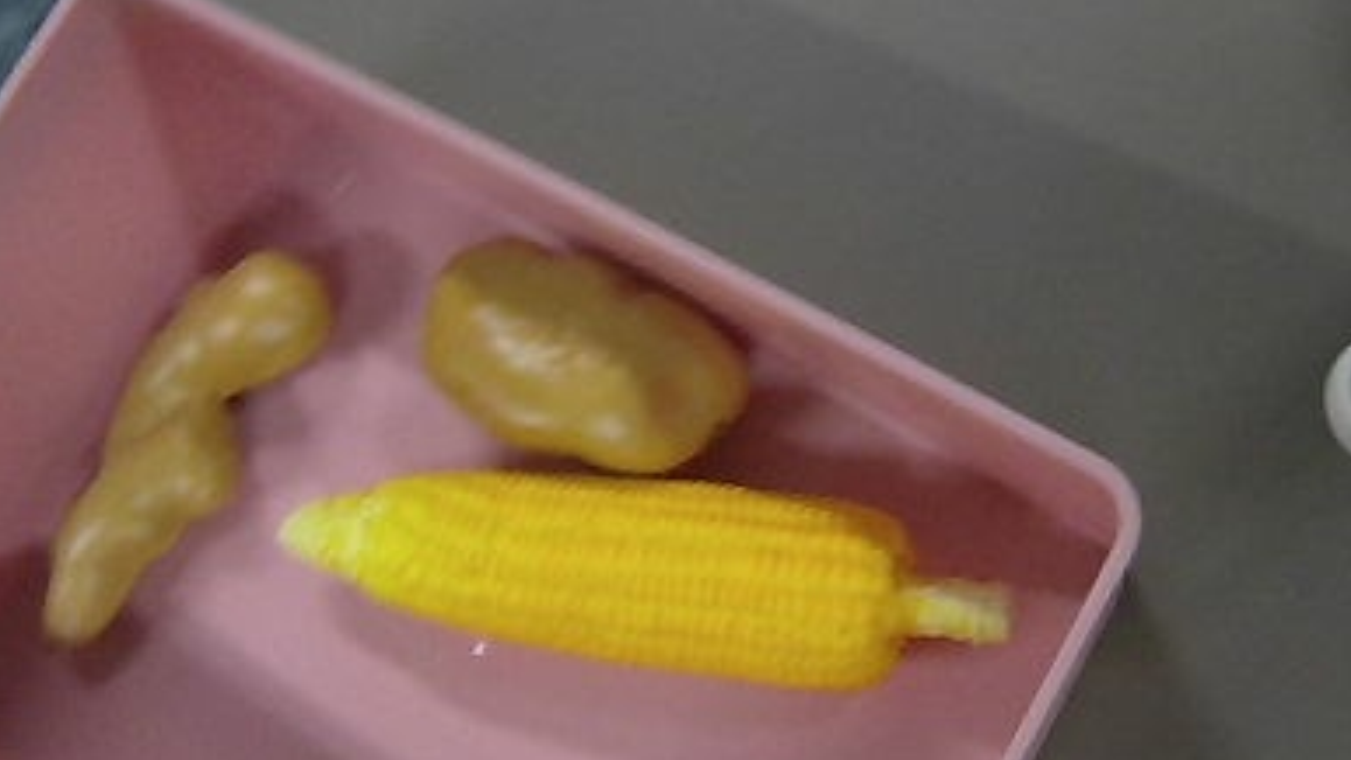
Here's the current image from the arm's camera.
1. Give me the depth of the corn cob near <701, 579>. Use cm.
41.1
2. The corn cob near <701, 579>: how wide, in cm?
4.6
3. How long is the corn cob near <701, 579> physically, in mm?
201
